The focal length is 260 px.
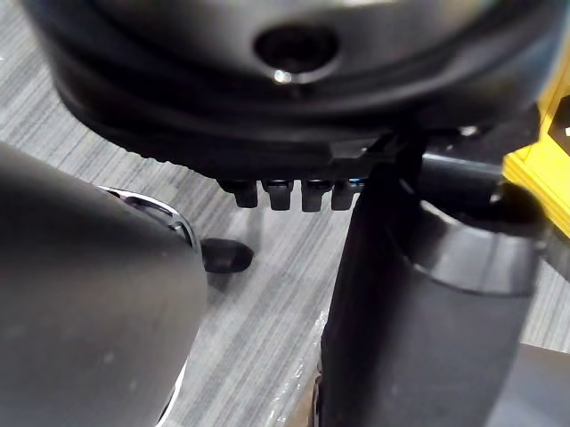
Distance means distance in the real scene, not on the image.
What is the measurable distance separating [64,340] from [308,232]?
583 millimetres

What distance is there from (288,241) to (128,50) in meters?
0.596

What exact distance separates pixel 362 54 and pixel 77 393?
4.43 inches

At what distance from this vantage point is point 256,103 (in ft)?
0.156

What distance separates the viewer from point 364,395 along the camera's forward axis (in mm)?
56

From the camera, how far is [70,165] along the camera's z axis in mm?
541

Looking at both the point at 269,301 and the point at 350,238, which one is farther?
the point at 269,301

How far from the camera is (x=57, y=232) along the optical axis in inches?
2.94

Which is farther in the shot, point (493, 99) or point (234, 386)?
point (234, 386)

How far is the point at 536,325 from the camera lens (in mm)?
849

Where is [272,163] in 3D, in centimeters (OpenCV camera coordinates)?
(-0.7, -1.7, 7.2)

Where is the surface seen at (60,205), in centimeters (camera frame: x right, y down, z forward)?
(-7.0, -0.7, 7.9)

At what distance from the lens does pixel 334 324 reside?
0.071 meters

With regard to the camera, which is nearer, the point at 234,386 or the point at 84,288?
the point at 84,288

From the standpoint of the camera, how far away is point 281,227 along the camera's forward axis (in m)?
0.630

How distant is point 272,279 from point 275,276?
12mm

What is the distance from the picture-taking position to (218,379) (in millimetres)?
595

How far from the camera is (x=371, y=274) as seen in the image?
0.175ft

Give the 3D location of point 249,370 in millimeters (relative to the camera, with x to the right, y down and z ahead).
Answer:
(-109, 327, 613)

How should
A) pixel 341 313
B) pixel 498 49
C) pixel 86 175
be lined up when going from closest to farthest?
pixel 498 49 < pixel 341 313 < pixel 86 175

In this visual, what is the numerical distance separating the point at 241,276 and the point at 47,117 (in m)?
0.509

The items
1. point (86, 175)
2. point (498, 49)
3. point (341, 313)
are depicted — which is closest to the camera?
point (498, 49)
